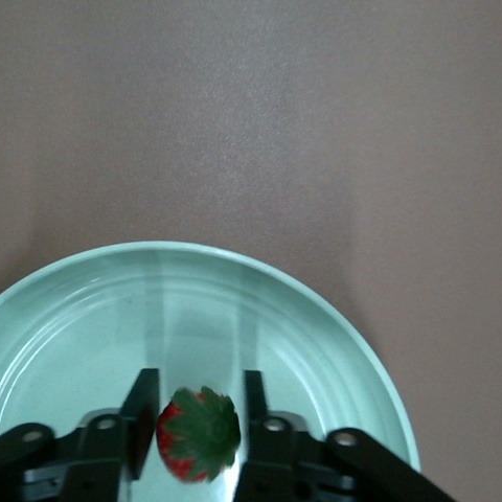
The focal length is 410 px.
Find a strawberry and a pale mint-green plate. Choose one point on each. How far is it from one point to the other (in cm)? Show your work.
Strawberry: at (198, 436), depth ≈ 13.1 cm
Pale mint-green plate: at (56, 350), depth ≈ 17.4 cm
Difference in the image plane ≈ 6.6 cm
Depth difference = 17.4 − 13.1 = 4.3 cm
Distance = √(difference in the image plane² + depth difference²) = √(6.6² + 4.3²) = 7.9 cm
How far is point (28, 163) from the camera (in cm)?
17.9
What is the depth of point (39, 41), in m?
0.178
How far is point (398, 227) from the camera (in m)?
0.178
